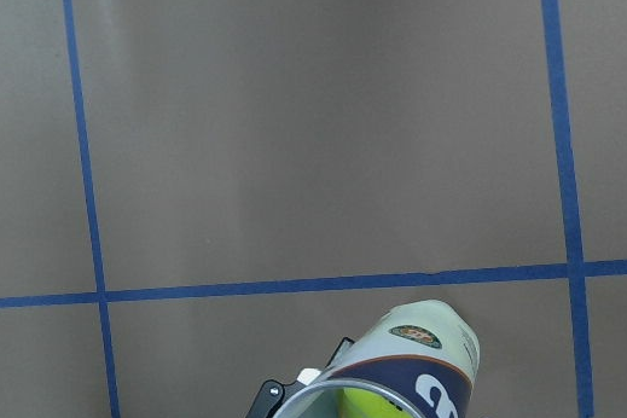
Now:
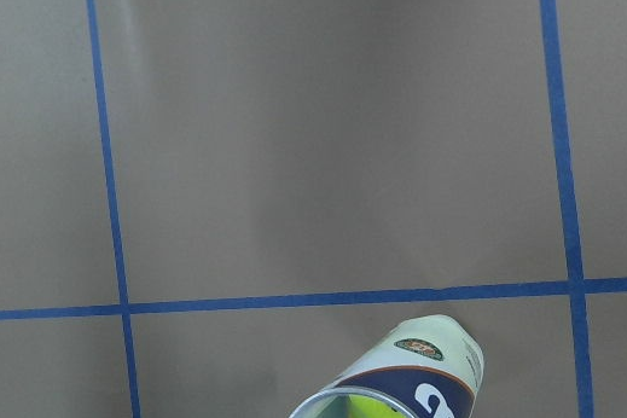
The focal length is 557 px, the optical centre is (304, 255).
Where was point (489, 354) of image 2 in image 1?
[485, 340]
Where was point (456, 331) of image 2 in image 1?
[451, 317]
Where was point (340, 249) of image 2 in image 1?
[329, 232]
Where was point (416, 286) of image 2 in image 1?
[408, 271]
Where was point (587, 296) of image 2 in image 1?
[587, 279]
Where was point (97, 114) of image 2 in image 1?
[72, 91]
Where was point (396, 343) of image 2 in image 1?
[391, 330]
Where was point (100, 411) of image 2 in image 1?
[77, 404]
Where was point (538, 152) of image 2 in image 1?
[537, 129]
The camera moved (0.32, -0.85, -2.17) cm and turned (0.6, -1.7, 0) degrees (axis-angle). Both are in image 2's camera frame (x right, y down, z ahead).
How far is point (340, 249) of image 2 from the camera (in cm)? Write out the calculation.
In image 1: (329, 232)
Lens distortion: small
Without the rotation = (329, 232) rotated by (-0.6, 1.7, 0) degrees = (346, 238)
Shift in y = 238 − 249 = -11 px
Pixels from centre = 238 − 255 = -17 px
Depth = (focal length × move down − pixels from centre × move ahead) / shift = (557 × (-0.85) − (-17) × (-2.17)) / (-11) = (-473.45 − 36.89) / (-11) = -510.34 / (-11) = 46.4 cm
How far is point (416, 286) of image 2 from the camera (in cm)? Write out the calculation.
In image 1: (408, 271)
Lens distortion: small
Without the rotation = (408, 271) rotated by (-0.6, 1.7, 0) degrees = (425, 277)
Shift in x = 425 − 416 = 9 px, too small to triangulate
Estimated depth ≈ 43.7 cm
